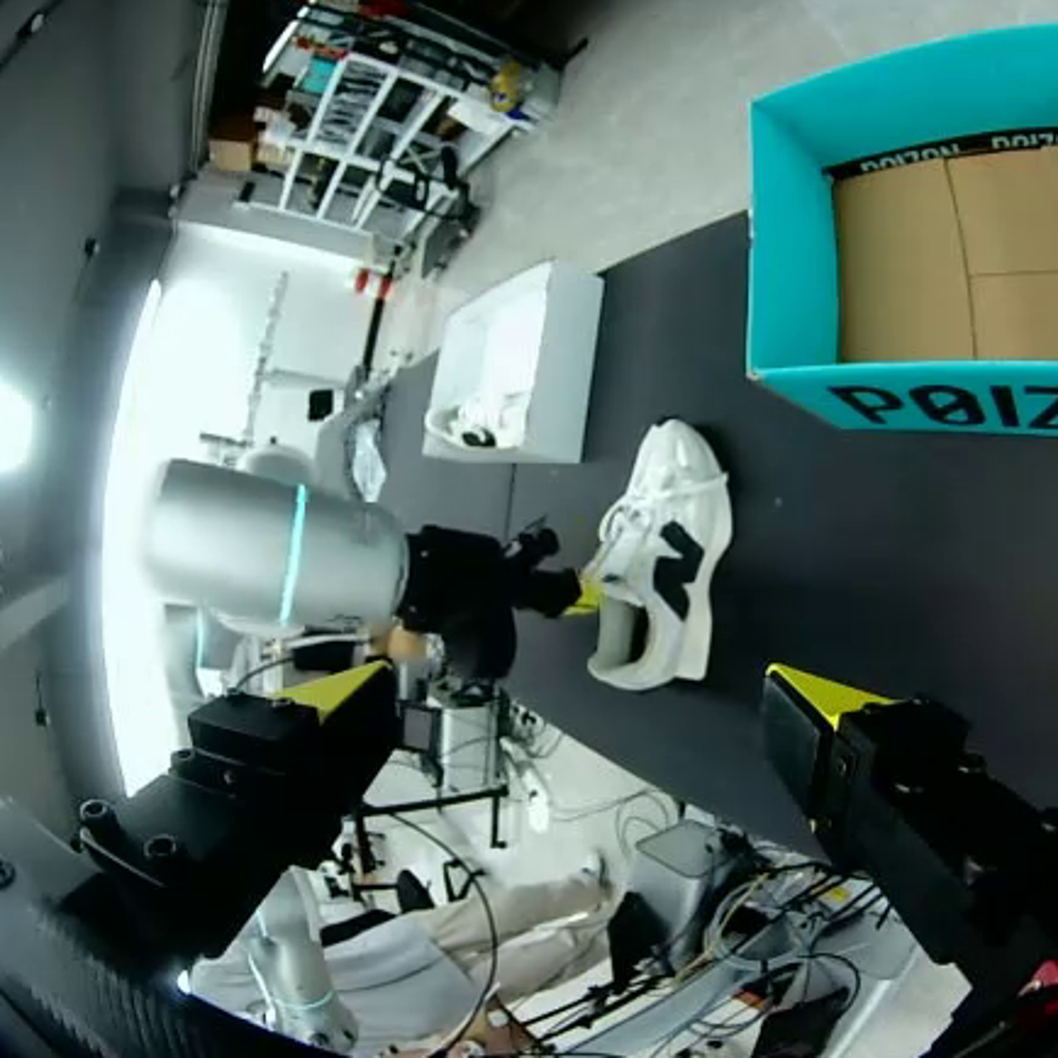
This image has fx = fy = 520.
The way the white shoebox must go, vertically in the frame, to land at the shoe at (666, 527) is down.
Compared with the white shoebox, the shoe is, in distance from the camera, closer.
